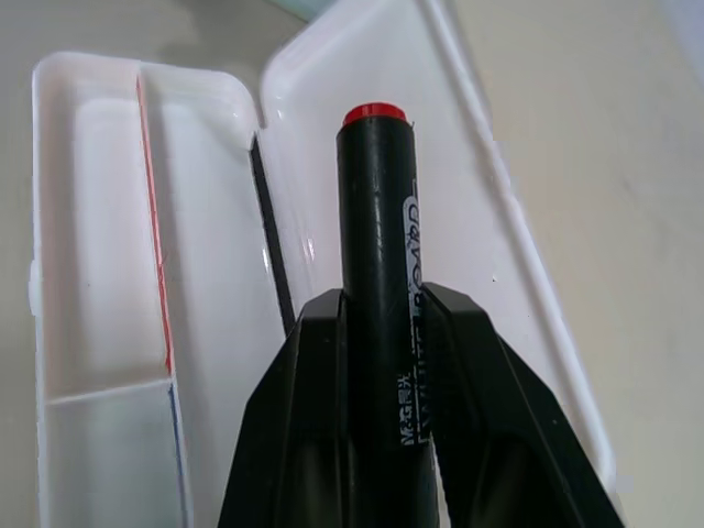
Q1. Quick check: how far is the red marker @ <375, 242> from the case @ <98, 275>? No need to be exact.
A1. approx. 12 centimetres

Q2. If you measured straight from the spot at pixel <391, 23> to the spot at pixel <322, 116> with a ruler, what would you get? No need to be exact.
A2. approx. 4 centimetres

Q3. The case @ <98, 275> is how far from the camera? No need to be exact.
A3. approx. 16 centimetres

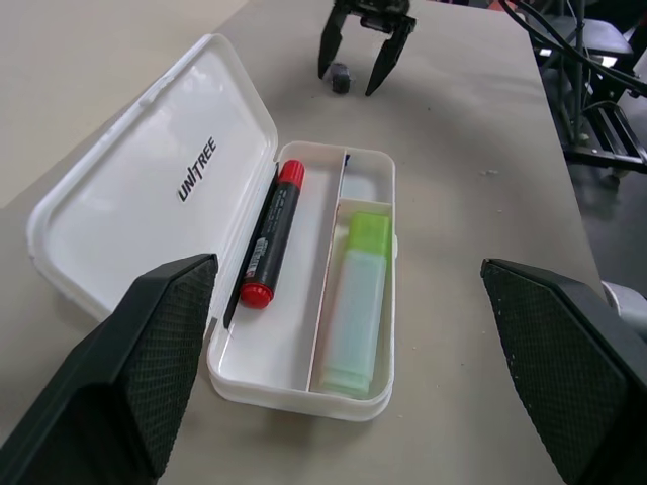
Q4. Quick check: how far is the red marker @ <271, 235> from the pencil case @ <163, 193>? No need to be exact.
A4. approx. 7 centimetres

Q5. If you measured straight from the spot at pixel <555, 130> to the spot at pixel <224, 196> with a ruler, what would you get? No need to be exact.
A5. approx. 31 centimetres

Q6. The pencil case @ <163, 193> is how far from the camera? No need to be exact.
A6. approx. 18 centimetres

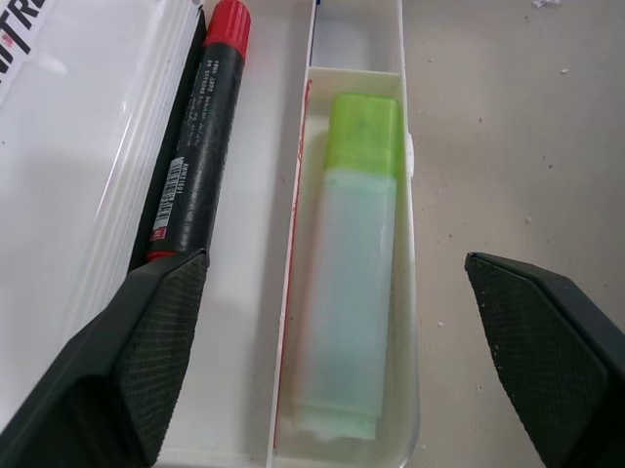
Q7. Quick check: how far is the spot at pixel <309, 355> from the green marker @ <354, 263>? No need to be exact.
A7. approx. 3 centimetres

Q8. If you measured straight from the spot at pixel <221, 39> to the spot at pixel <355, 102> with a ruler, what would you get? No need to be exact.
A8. approx. 6 centimetres

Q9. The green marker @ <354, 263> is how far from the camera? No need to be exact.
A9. approx. 12 centimetres

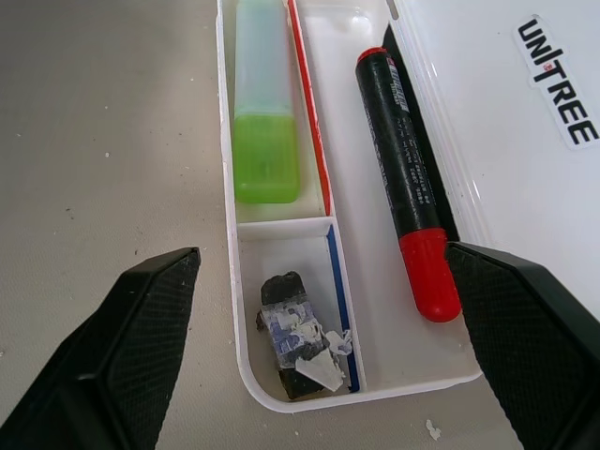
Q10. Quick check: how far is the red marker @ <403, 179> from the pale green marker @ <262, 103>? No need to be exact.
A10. approx. 7 centimetres

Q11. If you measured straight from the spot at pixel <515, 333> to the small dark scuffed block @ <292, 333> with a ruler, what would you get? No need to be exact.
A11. approx. 7 centimetres

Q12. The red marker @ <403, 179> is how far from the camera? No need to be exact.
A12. approx. 15 centimetres

